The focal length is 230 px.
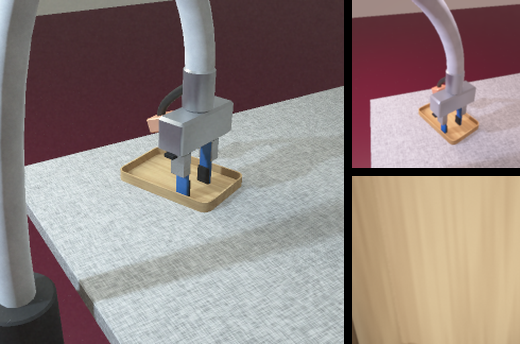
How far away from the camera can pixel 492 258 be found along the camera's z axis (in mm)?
85

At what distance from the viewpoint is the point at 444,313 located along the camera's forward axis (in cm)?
9.5

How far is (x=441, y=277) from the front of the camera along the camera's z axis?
91mm

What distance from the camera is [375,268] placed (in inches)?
3.72

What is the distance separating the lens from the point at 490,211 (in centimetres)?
8.1

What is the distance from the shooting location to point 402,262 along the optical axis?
9.2 cm

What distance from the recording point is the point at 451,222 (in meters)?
0.084

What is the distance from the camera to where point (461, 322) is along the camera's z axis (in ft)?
0.310

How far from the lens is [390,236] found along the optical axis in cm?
9.0
